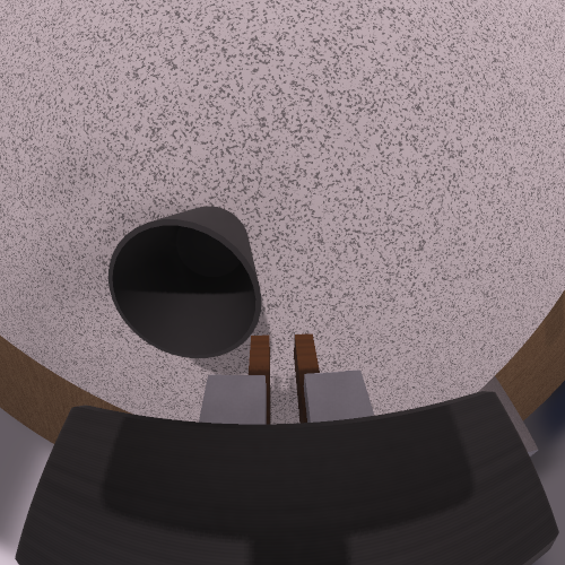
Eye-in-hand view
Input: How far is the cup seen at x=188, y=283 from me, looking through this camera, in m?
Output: approximately 0.200 metres
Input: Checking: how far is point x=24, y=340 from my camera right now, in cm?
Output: approximately 26.4 centimetres
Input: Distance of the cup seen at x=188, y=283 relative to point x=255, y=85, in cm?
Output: approximately 15.6 centimetres
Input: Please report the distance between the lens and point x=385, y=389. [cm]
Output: approximately 30.4 centimetres
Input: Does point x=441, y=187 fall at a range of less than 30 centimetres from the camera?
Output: yes
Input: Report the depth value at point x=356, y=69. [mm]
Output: approximately 141 millimetres
